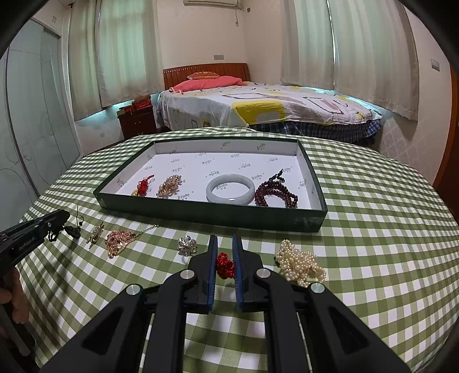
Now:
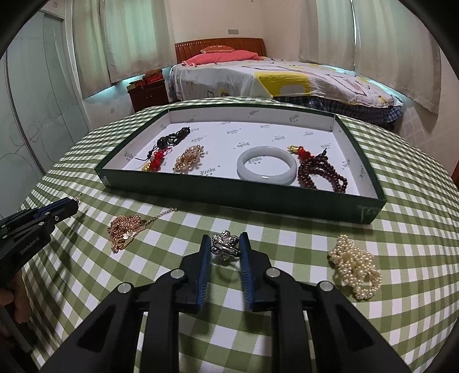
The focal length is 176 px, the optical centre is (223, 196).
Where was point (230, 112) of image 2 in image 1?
[206, 144]
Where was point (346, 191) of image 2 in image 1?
[295, 206]
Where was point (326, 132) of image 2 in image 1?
[290, 157]
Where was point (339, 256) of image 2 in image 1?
[281, 256]
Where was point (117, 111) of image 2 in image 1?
[107, 136]
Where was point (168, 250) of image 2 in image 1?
[151, 254]
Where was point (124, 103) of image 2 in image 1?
[114, 128]
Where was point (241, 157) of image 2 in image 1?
[209, 184]
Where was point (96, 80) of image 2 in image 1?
[88, 103]
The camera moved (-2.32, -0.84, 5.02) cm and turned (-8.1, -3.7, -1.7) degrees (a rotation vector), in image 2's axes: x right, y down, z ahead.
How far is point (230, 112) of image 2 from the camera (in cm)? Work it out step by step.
Match in image 1: (206, 144)
Lens distortion: too large to triangulate
Depth: about 29.7 cm
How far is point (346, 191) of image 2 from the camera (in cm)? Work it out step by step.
Match in image 1: (295, 206)
Lens distortion: too large to triangulate
Depth: about 16.0 cm
